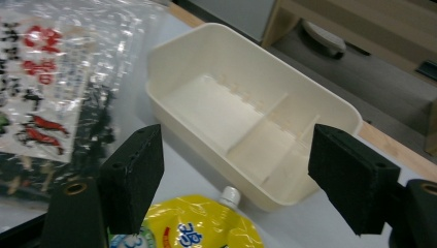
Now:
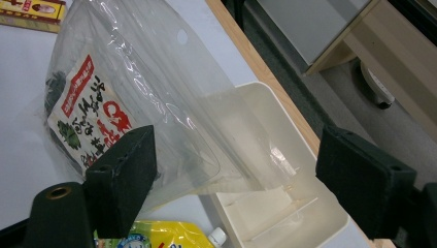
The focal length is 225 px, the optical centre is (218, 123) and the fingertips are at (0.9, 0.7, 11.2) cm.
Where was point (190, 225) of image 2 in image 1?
[193, 197]
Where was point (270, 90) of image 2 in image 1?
[227, 28]
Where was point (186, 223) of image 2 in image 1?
[187, 196]
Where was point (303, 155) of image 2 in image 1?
[290, 81]
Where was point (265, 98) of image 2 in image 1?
[225, 37]
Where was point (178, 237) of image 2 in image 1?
[184, 214]
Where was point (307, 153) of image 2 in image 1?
[295, 77]
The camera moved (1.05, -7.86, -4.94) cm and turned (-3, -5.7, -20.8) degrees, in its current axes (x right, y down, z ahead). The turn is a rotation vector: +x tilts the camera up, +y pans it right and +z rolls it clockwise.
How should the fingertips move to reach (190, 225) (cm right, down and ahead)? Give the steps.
In image 1: (193, 197)
Lens distortion: small
Corrected for the turn = (193, 197) rotated by (3, 5.7, 20.8) degrees = (193, 174)
Disparity in y = 174 − 225 = -51 px
Pixels from centre = 174 − 123 = 51 px
Depth = (focal length × move down − pixels from centre × move ahead) / disparity = (225 × (-7.86) − 51 × (-4.94)) / (-51) = (-1768.5 − (-251.94)) / (-51) = -1516.56 / (-51) = 29.7 cm
Right of the camera = (x − centre x) × depth / focal length = (190 − 218) × 29.7 / 225 = -3.7 cm
Down from the camera = (y − centre y) × depth / focal length = (225 − 123) × 29.7 / 225 = 13.5 cm
From the fingertips = (right, down, depth) − fingertips = (-3.7, 13.5, 29.7) − (0.9, 0.7, 11.2) = (-4.6, 12.8, 18.5) cm
Between the fingers? no
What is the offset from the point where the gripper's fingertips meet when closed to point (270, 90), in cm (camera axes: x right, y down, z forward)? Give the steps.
In image 1: (227, 28)
Lens distortion: small
Corrected for the turn = (227, 28) rotated by (3, 5.7, 20.8) degrees = (286, 26)
Disparity in y = 26 − 90 = -64 px
Pixels from centre = 26 − 123 = -97 px
Depth = (focal length × move down − pixels from centre × move ahead) / disparity = (225 × (-7.86) − (-97) × (-4.94)) / (-64) = (-1768.5 − 479.18) / (-64) = -2247.68 / (-64) = 35.1 cm
Right of the camera = (x − centre x) × depth / focal length = (270 − 218) × 35.1 / 225 = 8.1 cm
Down from the camera = (y − centre y) × depth / focal length = (90 − 123) × 35.1 / 225 = -5.1 cm
From the fingertips = (right, down, depth) − fingertips = (8.1, -5.1, 35.1) − (0.9, 0.7, 11.2) = (7.2, -5.8, 23.9) cm
Between the fingers? no
